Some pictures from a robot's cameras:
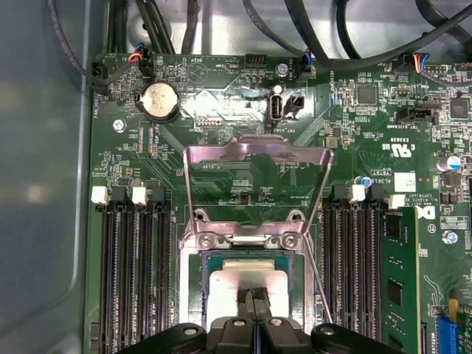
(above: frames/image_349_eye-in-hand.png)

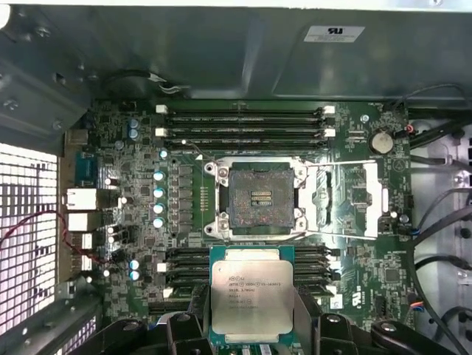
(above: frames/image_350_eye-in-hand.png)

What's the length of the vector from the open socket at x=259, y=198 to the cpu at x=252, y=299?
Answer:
about 12.3 cm
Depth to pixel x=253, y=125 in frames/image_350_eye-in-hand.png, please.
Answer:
about 26.9 cm
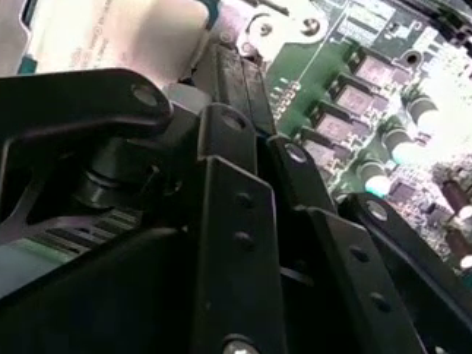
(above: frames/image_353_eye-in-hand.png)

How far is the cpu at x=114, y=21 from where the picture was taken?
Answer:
about 15.0 cm
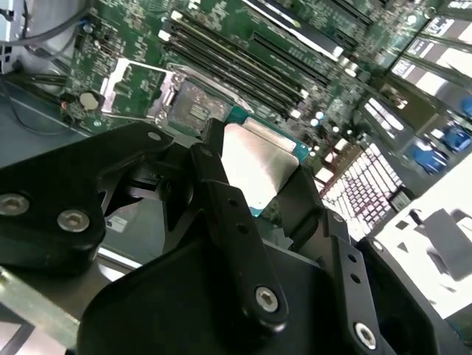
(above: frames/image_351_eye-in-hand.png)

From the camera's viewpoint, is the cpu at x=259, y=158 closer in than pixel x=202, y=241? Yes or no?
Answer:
no
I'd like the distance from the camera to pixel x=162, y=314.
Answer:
about 5.9 cm
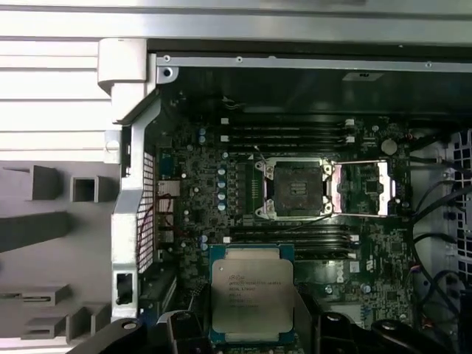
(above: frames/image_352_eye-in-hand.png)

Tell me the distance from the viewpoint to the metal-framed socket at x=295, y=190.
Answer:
about 35.0 cm
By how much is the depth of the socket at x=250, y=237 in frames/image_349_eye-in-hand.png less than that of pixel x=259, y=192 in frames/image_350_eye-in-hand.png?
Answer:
10.2 cm
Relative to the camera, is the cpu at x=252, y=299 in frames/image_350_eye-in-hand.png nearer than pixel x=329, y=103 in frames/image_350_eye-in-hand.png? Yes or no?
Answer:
yes
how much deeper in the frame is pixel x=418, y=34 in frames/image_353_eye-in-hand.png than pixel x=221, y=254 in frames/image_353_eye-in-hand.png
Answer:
about 8.4 cm
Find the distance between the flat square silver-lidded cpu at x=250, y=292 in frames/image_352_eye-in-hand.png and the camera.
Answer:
about 15.2 cm
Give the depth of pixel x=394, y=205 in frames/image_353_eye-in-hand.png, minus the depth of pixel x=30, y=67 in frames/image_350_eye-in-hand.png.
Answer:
5.0 cm
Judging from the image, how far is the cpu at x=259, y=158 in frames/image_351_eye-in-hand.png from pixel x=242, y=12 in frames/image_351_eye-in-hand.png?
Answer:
about 18.6 cm
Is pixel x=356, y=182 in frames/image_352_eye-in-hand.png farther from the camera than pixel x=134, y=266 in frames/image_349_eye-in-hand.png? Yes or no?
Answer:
yes
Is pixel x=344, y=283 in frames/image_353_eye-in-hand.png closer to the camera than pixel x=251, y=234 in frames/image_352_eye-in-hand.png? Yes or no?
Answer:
yes
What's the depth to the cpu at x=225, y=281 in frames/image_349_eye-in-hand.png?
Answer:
about 15.8 cm
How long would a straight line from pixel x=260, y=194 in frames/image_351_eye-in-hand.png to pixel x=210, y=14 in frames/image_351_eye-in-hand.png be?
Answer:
about 19.9 cm
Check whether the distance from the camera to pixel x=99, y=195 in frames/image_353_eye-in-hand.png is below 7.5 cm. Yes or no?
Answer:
no
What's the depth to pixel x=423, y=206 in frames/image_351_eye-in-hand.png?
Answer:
about 19.1 cm
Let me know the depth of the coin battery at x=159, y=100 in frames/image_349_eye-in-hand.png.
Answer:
about 16.5 cm
